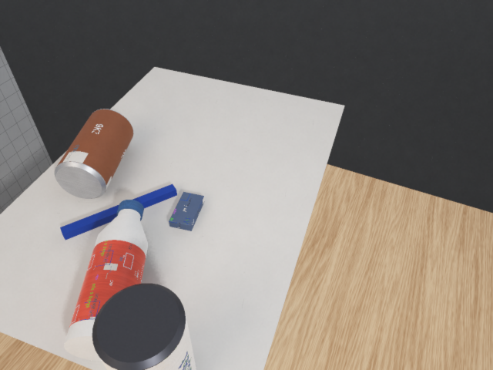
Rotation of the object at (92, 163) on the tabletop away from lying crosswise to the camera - 84°
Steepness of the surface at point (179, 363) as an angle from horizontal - 90°
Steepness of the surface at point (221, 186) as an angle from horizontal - 0°
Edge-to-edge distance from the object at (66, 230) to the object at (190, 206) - 1.1cm
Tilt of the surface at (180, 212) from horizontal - 0°
